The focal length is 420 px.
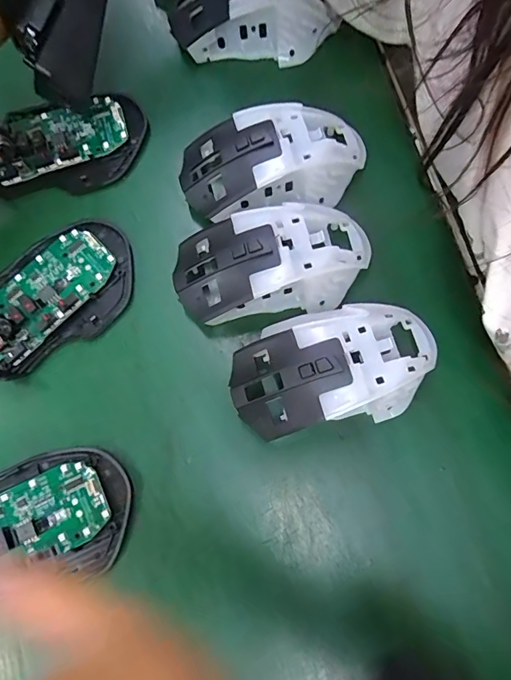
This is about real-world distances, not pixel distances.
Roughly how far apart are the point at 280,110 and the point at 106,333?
170 mm

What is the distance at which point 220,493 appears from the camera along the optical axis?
0.23 meters

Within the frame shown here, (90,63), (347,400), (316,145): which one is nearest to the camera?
(347,400)

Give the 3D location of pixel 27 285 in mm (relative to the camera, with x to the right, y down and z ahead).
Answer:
(-140, -32, 269)

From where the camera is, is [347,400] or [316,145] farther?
[316,145]

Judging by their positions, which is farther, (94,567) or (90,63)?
(90,63)

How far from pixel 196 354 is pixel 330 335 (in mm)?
86

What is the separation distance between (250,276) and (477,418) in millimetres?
152

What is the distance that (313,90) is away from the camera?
0.32 meters

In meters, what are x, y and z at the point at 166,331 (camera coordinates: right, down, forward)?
(-0.054, -0.004, 0.262)

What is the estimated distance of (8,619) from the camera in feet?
0.36

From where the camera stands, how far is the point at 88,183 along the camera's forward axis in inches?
11.42

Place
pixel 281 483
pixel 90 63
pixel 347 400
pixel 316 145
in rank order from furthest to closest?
pixel 90 63
pixel 316 145
pixel 281 483
pixel 347 400

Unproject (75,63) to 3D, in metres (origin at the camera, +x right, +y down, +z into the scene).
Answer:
(-0.110, -0.169, 0.280)

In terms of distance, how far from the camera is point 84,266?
0.27m

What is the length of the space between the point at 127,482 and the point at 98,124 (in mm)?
234

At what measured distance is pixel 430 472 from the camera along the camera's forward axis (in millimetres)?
231

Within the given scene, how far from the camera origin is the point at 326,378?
209mm

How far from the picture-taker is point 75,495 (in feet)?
0.75

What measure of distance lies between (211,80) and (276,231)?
15.7 cm

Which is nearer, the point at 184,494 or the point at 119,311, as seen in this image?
the point at 184,494

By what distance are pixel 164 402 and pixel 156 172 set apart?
15.7 cm

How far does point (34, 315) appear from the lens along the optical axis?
0.26 meters
